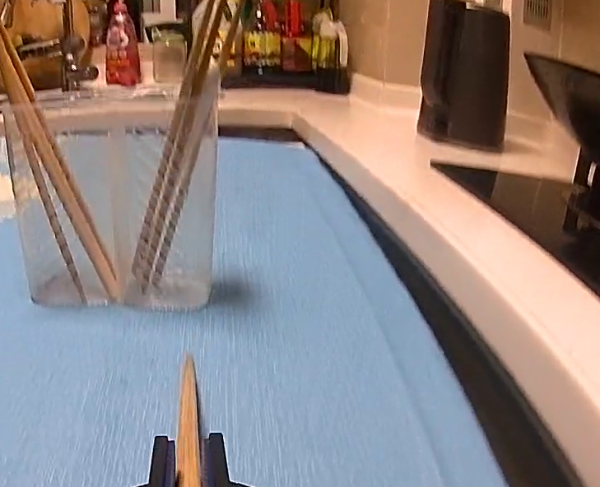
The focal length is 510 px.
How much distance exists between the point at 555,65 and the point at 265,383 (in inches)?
17.15

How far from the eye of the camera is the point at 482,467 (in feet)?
0.806

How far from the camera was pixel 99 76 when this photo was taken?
1.312m

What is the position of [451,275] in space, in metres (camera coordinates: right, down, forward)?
(0.119, 0.022, 0.382)

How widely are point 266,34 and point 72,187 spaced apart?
1090mm

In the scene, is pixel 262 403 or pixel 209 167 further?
pixel 209 167

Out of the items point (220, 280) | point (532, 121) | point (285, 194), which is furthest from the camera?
point (532, 121)

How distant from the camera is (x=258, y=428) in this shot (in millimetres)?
255

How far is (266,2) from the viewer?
1.261m

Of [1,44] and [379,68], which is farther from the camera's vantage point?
[379,68]

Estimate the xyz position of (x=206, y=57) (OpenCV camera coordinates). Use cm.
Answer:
(-5.1, -11.5, 29.3)

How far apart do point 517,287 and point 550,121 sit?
876 millimetres

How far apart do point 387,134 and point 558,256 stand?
1.501ft

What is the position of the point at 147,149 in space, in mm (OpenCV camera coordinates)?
(-97, -64, 318)

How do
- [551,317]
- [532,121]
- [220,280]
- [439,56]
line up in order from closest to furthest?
[551,317] → [220,280] → [439,56] → [532,121]

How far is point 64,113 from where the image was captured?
0.300 m

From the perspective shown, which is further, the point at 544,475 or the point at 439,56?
the point at 439,56

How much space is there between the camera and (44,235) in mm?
333

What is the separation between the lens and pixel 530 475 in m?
0.245

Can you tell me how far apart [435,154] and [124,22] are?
981 millimetres

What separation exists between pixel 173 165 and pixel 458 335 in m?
0.242

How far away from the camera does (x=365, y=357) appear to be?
324 millimetres

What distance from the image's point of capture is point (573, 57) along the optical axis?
936mm
